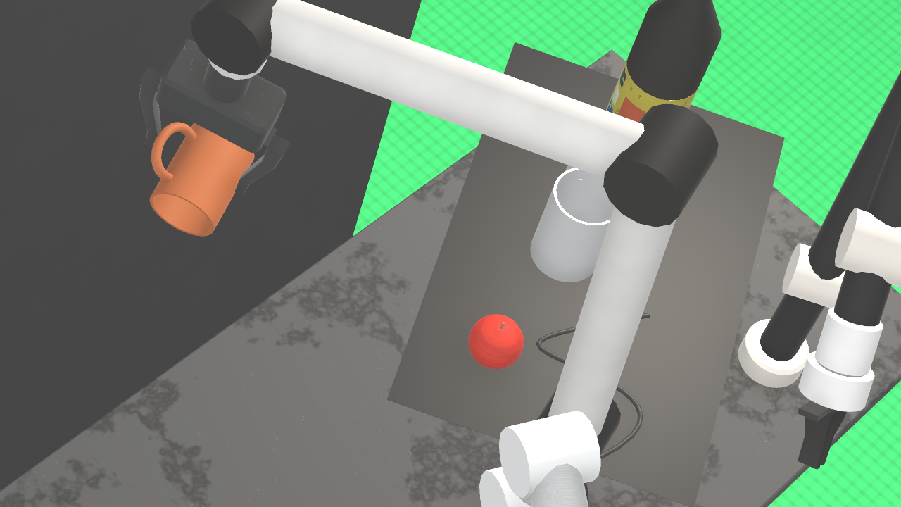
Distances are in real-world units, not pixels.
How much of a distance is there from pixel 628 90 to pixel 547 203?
0.545 ft

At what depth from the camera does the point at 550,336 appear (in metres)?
2.52

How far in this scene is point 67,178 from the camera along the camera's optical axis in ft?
8.55

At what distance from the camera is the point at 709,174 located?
2715mm

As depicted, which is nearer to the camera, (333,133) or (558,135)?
(558,135)

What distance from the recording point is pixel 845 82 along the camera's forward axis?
13.629 ft

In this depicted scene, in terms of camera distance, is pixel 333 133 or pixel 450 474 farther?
pixel 333 133

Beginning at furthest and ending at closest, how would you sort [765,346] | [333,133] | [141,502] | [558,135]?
[333,133]
[765,346]
[141,502]
[558,135]

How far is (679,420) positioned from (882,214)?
1.651 feet

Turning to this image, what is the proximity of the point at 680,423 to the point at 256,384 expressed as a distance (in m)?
0.47

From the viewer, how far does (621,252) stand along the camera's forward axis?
79.21 inches

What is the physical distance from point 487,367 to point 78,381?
0.79 meters

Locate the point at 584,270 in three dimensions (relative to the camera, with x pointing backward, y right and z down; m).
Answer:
(-2.566, 0.152, 0.020)

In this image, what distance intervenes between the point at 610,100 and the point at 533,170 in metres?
0.12

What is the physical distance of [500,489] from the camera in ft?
7.01

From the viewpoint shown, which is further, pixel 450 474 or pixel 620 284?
pixel 450 474

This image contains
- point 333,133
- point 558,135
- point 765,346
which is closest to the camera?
point 558,135

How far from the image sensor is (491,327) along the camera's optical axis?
96.54 inches

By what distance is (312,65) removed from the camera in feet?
6.50

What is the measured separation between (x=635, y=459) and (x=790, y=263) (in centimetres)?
27.0

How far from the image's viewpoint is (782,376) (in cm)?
252.8

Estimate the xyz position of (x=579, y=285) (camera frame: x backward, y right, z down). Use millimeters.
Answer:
(-2579, 147, 36)

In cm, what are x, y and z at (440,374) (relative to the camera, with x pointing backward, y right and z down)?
(-246.9, -1.0, 13.2)
